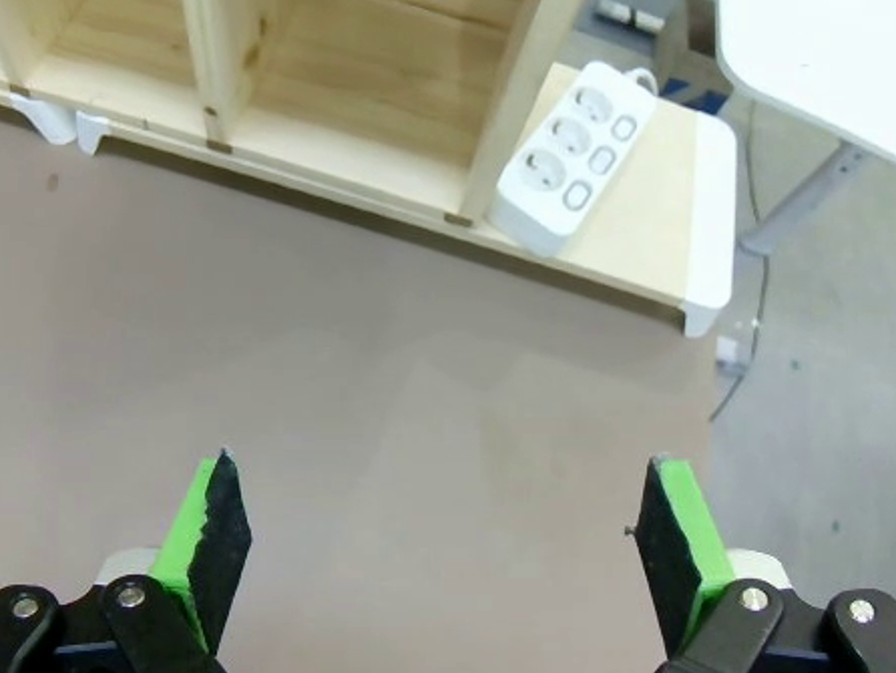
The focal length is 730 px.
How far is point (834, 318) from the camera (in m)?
1.738
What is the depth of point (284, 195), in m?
0.597
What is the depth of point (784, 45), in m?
0.800
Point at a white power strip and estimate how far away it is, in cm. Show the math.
Location: (557, 177)
Opposite edges: (538, 126), (611, 177)
Size in the image = sqrt((611 - 538)**2 + (177 - 126)**2) = 89 px
Physical size ~ 7.0 cm
Depth = focal length * physical size / size in the image = 730 * 7.0 / 89 = 57.4 cm
